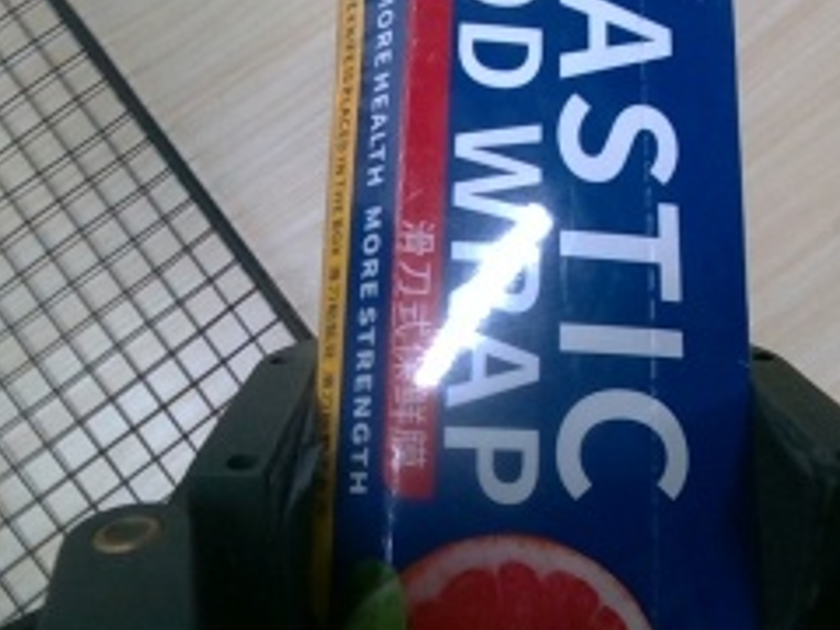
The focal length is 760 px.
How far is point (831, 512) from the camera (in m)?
0.07
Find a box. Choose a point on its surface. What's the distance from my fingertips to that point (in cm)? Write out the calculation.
Where the fingertips would meet: pixel (506, 397), depth ~ 11.4 cm
Box: pixel (537, 376), depth ~ 8.3 cm
Forward = object depth - fingertip depth = 8.3 - 11.4 = -3.1 cm
Right of the fingertips ~ 0.1 cm
Down from the fingertips ~ -0.4 cm
Straight-line distance = sqrt(forward**2 + right**2 + down**2) = sqrt((-3.1)**2 + 0.1**2 + (-0.4)**2) = 3.1 cm
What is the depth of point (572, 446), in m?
0.08
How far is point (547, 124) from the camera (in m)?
0.09
